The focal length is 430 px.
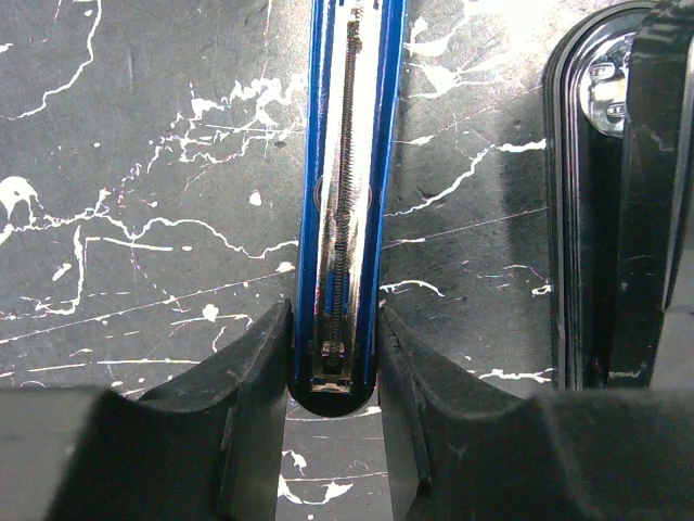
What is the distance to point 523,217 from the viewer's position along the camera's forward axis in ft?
0.466

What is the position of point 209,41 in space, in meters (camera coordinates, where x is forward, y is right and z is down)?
(0.143, -0.044, -0.075)

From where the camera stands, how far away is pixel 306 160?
0.402 feet

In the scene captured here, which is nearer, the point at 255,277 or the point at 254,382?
the point at 254,382

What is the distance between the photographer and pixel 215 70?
0.475 ft

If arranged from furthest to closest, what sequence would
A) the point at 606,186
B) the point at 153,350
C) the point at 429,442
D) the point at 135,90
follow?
the point at 153,350
the point at 135,90
the point at 606,186
the point at 429,442

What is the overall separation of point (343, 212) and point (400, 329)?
0.121 feet

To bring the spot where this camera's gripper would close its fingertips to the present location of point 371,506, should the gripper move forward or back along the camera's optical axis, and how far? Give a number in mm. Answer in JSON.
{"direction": "forward", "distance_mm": 28}

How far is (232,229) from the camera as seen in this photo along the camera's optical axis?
157 millimetres

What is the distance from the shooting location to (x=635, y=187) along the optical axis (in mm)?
96

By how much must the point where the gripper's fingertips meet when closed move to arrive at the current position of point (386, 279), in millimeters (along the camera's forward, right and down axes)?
(4, 19, -13)

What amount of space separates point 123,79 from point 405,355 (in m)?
0.137

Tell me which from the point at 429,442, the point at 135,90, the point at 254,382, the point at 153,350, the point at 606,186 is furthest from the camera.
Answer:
the point at 153,350

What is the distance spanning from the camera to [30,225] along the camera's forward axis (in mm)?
168

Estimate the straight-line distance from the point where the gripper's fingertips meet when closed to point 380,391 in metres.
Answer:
0.029

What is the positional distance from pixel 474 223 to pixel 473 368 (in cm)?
5.4

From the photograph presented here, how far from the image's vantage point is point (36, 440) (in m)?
0.031

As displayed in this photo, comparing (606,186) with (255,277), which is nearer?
(606,186)

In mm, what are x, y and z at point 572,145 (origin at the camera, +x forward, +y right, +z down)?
(129, 71, -36)

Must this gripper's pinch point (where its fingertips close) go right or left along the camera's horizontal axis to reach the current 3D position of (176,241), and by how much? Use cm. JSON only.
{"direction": "left", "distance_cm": 6.0}

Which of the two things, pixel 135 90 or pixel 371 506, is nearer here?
pixel 135 90

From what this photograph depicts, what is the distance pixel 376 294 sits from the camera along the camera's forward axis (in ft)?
0.431

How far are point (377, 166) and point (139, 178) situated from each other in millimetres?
93

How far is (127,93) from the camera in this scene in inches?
5.93

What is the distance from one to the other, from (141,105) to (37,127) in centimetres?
4.4

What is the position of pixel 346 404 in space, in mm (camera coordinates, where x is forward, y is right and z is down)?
(133, 2, 44)
